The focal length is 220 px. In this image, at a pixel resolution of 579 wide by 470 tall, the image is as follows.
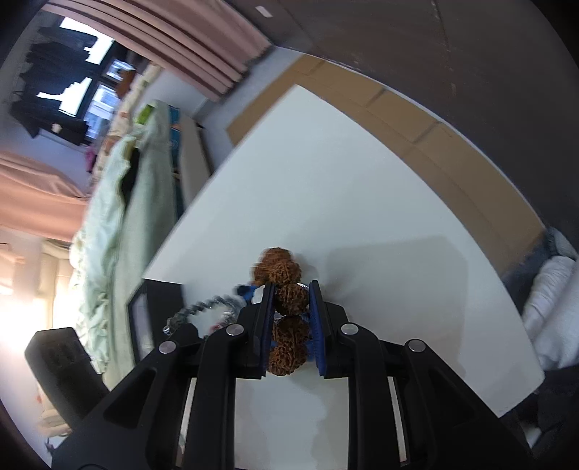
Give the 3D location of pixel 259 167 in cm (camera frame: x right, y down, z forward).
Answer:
(-3.4, -7.1, 23.6)

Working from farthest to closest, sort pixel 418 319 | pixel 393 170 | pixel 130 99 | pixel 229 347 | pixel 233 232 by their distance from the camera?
1. pixel 130 99
2. pixel 233 232
3. pixel 393 170
4. pixel 418 319
5. pixel 229 347

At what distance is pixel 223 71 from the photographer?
3.804 ft

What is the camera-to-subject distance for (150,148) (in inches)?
28.40

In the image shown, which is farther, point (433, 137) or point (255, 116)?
point (255, 116)

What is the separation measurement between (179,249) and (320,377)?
0.265 meters

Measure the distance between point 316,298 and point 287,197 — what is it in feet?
0.380

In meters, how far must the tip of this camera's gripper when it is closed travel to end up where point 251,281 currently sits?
0.084

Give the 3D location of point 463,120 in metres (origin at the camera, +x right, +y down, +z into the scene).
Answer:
(0.475, -0.305, 0.414)

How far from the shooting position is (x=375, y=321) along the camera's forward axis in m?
0.130

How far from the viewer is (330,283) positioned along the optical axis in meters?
0.157

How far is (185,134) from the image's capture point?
1.073 metres

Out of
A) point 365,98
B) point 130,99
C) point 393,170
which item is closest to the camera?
point 393,170

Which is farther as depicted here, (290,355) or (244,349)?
(290,355)

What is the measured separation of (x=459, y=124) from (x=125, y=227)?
1.090m

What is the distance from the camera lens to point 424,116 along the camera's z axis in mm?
550

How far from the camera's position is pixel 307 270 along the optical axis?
0.562 feet

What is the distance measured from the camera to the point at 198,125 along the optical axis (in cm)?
141.7

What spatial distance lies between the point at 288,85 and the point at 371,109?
0.545m

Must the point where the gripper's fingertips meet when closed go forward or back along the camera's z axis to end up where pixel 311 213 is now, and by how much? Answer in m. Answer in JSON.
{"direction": "forward", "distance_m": 0.052}

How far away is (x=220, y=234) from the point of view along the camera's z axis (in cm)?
24.9

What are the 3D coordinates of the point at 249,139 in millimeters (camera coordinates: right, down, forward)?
(-53, -118, 264)

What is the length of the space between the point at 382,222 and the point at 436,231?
3.9 cm

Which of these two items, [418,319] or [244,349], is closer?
[244,349]

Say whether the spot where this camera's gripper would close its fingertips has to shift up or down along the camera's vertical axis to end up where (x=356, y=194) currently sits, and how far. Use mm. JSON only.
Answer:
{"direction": "up", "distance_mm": 64}

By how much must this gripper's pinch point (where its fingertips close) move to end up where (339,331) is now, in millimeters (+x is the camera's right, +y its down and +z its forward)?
(18, 2, -51)

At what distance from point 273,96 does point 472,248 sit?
120.7 cm
